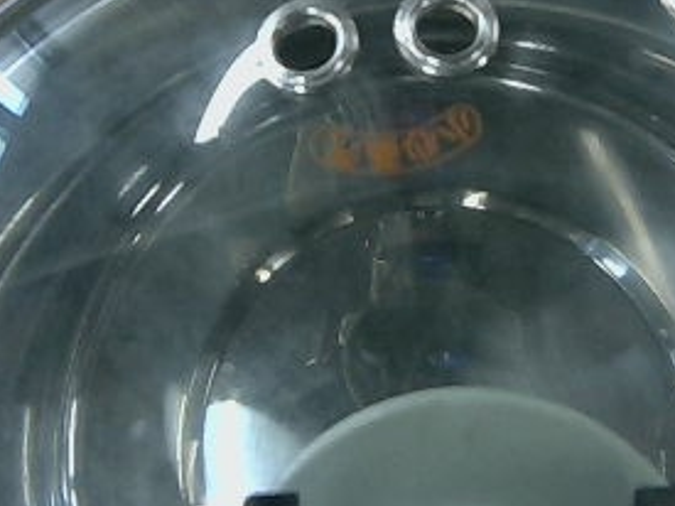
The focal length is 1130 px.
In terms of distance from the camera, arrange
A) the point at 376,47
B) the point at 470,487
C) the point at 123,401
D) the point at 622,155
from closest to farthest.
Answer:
1. the point at 470,487
2. the point at 376,47
3. the point at 622,155
4. the point at 123,401

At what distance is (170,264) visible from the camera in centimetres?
27.5

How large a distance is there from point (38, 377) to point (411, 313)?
9.0 centimetres

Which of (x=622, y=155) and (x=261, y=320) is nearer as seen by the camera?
(x=622, y=155)

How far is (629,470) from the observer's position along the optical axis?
0.539ft

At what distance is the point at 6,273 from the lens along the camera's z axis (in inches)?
9.50

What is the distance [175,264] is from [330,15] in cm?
8.0

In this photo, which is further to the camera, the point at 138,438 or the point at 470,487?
the point at 138,438

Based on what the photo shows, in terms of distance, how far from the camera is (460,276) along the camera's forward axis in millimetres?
285

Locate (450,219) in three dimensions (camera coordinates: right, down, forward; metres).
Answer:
(0.028, -0.008, 0.282)

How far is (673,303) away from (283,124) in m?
0.103

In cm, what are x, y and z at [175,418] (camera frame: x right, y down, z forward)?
(-3.9, 4.0, 28.6)

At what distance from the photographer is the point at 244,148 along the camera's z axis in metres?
0.261

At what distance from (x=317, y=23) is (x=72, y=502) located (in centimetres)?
12.7

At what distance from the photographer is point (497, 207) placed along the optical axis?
0.913 ft

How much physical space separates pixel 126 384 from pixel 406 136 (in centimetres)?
8.9

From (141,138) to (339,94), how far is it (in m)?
0.044

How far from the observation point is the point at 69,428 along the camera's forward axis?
272mm

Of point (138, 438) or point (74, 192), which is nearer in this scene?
point (74, 192)

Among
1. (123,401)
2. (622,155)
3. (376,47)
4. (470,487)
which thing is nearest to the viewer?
(470,487)

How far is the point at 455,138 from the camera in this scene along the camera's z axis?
0.265 meters

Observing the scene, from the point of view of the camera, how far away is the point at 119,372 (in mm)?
277

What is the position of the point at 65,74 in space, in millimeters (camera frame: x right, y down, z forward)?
(-53, -34, 219)
